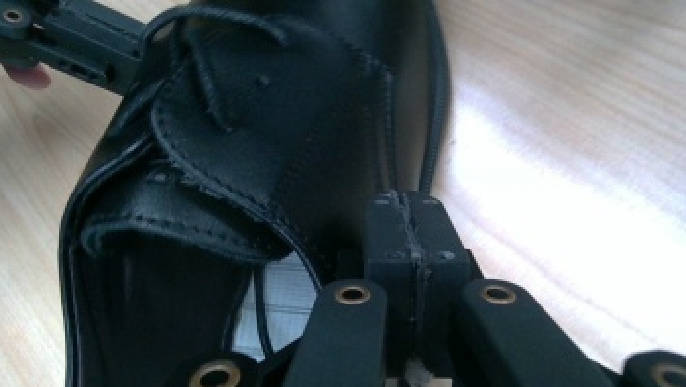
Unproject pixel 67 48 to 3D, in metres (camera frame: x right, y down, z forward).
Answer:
(-0.096, -0.051, 0.155)

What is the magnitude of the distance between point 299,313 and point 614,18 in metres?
0.18

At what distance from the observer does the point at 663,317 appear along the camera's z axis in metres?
0.14

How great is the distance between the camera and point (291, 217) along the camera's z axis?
3.65 inches

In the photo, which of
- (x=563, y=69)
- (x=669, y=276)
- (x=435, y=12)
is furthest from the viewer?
(x=435, y=12)

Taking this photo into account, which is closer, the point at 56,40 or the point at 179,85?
the point at 179,85

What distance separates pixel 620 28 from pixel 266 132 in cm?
14.9

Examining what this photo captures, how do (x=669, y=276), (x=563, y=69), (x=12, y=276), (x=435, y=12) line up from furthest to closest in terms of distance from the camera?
(x=12, y=276)
(x=435, y=12)
(x=563, y=69)
(x=669, y=276)

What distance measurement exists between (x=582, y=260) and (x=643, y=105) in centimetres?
6.2

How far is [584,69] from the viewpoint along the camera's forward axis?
16.3 centimetres

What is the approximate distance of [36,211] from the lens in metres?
0.26

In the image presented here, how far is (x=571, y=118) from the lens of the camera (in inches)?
6.33

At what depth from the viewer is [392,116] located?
152 millimetres

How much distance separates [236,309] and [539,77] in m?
0.16

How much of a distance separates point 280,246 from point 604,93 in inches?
5.49

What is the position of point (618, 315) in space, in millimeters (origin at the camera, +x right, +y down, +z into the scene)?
(95, 42, 141)

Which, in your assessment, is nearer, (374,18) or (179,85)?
(179,85)

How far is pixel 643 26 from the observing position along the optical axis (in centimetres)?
15.8

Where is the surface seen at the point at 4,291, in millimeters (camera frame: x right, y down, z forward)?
(-192, 56, 250)

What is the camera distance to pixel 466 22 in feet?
0.61

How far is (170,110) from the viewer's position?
0.10 metres

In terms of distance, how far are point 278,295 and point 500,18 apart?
6.06 inches

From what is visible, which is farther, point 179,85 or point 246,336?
point 246,336
